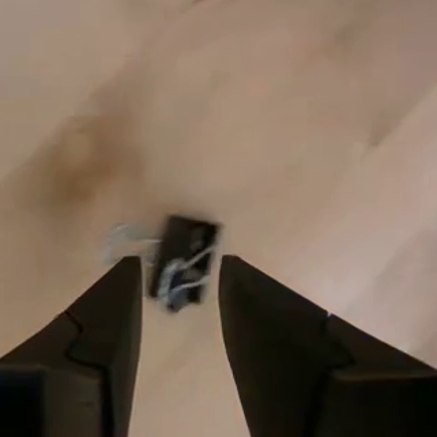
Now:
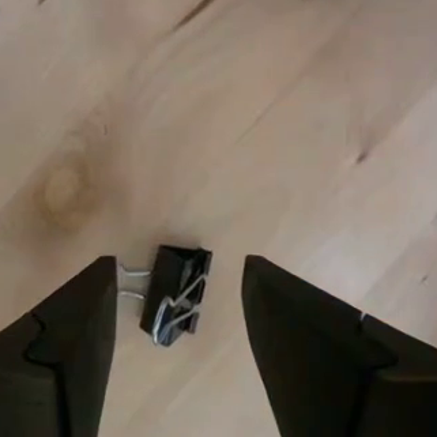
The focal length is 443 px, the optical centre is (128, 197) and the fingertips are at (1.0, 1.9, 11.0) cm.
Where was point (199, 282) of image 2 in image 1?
[207, 253]
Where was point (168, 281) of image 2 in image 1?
[178, 249]
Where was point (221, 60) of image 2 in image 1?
[237, 38]
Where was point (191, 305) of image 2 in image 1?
[199, 275]
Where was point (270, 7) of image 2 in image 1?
out of view
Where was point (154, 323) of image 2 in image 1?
[161, 285]
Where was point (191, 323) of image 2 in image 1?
[198, 294]
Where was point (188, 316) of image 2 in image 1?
[196, 286]
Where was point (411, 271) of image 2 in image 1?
[418, 263]
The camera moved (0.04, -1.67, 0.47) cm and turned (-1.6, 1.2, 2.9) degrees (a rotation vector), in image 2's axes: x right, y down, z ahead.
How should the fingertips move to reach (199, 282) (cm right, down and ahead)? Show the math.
Same point in image 1: (207, 253)
Lens distortion: small
Corrected for the turn = (207, 253) rotated by (1.6, -1.2, -2.9) degrees = (200, 236)
Shift in y = 236 - 282 = -46 px
Pixels from centre = 236 - 197 = 39 px
Depth = (focal length * move down - pixels from centre * move ahead) / shift = (443 * (-1.67) - 39 * 0.47) / (-46) = (-739.81 - 18.33) / (-46) = -758.14 / (-46) = 16.5 cm
Right of the camera = (x - centre x) * depth / focal length = (199 - 128) * 16.5 / 443 = 2.6 cm
Down from the camera = (y - centre y) * depth / focal length = (282 - 197) * 16.5 / 443 = 3.2 cm
Offset = (right, down, depth) - fingertips = (2.6, 3.2, 16.5) - (1.0, 1.9, 11.0) = (1.6, 1.3, 5.5) cm
Is that point where the fingertips would close? no
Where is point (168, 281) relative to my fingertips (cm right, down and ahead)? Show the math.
Same point in image 1: (178, 249)
Lens distortion: small
Corrected for the turn = (178, 249) rotated by (1.6, -1.2, -2.9) degrees = (171, 234)
Shift in y = 234 - 281 = -47 px
Pixels from centre = 234 - 197 = 37 px
Depth = (focal length * move down - pixels from centre * move ahead) / shift = (443 * (-1.67) - 37 * 0.47) / (-47) = (-739.81 - 17.39) / (-47) = -757.2 / (-47) = 16.1 cm
Right of the camera = (x - centre x) * depth / focal length = (168 - 128) * 16.1 / 443 = 1.5 cm
Down from the camera = (y - centre y) * depth / focal length = (281 - 197) * 16.1 / 443 = 3.1 cm
Offset = (right, down, depth) - fingertips = (1.5, 3.1, 16.1) - (1.0, 1.9, 11.0) = (0.5, 1.2, 5.1) cm
Is that point where the fingertips would close? no
